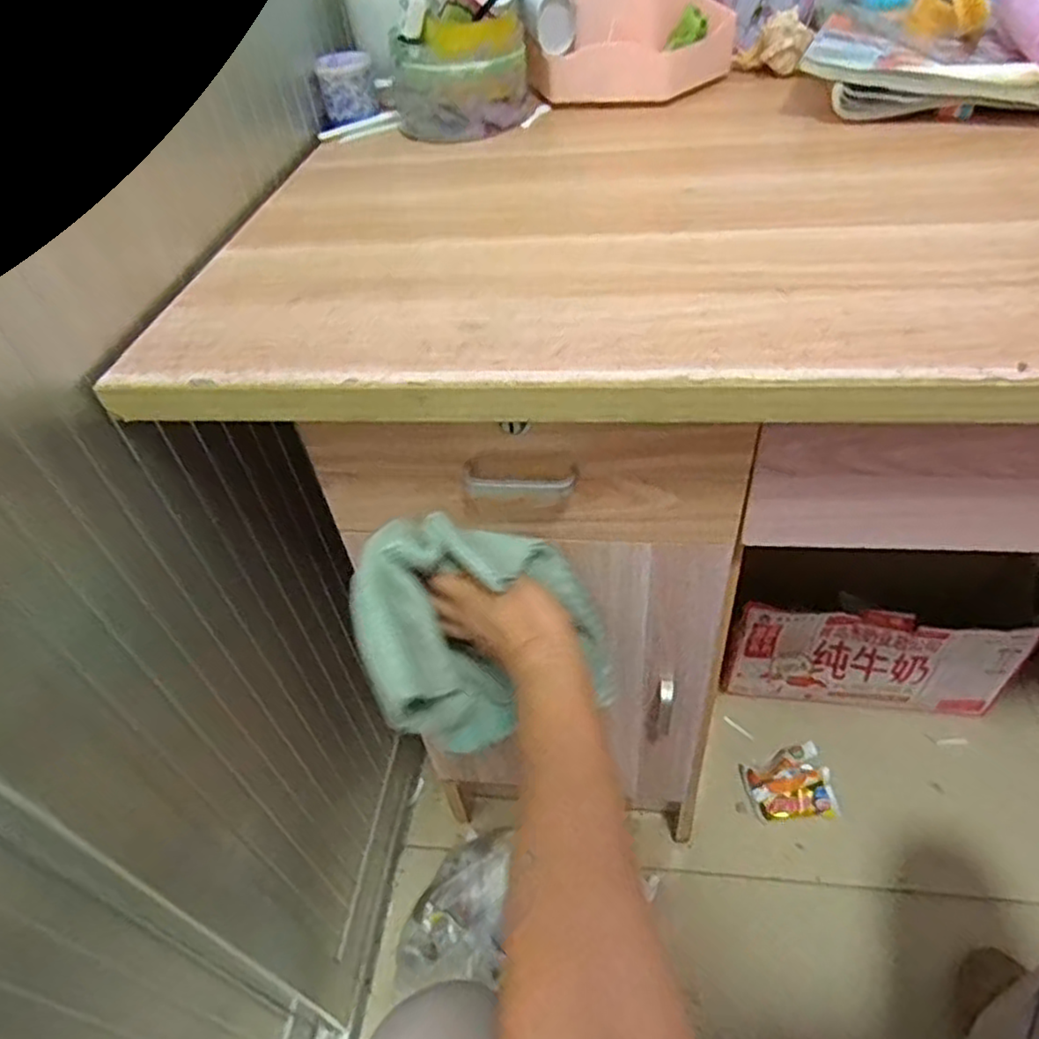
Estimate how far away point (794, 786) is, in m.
0.863
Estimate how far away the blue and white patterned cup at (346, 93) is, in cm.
65.9
